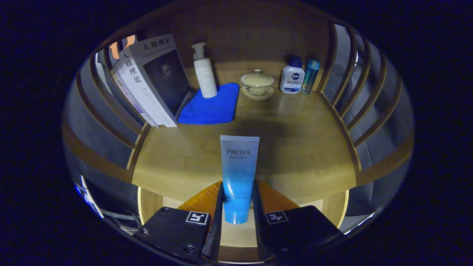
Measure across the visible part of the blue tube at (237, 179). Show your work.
Actual size ≈ 3.5 cm
Opposite edges: (222, 179), (254, 181)
Size in the image = √((254 − 222)² + (181 − 179)²) = 32 px
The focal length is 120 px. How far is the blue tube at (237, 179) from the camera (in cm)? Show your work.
Distance = focal length × actual size / size in the image = 120 × 3.5 / 32 = 13.1 cm
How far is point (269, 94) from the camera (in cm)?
28.9
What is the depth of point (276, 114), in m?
0.263
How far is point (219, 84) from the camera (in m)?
0.325
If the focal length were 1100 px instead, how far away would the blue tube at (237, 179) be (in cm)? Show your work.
Distance = focal length × actual size / size in the image = 1100 × 3.5 / 32 = 120.3 cm
